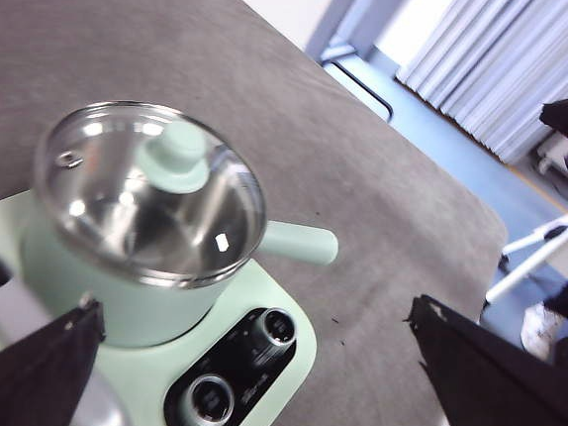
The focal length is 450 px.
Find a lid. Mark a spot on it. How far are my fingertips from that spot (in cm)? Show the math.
Where the fingertips would meet: pixel (262, 311), depth ≈ 12.3 cm
Lid: pixel (140, 185), depth ≈ 28.6 cm
Ahead = object depth − fingertip depth = 28.6 − 12.3 = 16.3 cm
Right of the fingertips ≈ -7.7 cm
Down from the fingertips ≈ -4.1 cm
Straight-line distance = √(ahead² + right² + down²) = √(16.3² + (-7.7)² + (-4.1)²) = 18.5 cm
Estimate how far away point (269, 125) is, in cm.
69.7
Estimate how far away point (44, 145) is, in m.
0.281
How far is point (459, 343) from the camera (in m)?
0.096
